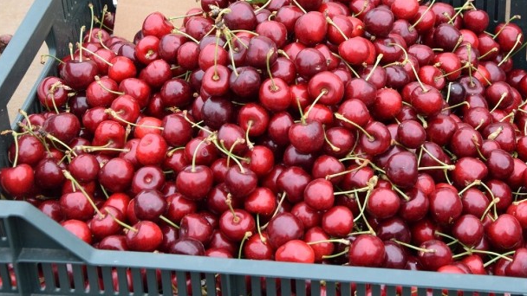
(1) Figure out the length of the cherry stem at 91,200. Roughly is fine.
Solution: about 7 centimeters
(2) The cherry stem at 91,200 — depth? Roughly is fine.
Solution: about 95 centimeters
